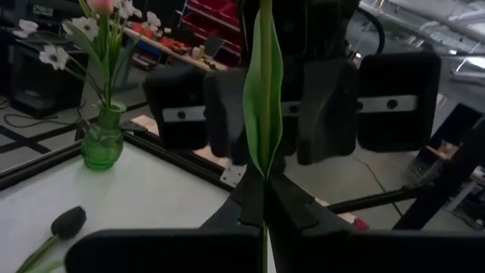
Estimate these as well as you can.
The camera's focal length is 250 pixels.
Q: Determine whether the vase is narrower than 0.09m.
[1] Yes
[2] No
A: [1]
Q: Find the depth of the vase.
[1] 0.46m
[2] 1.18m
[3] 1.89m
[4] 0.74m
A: [1]
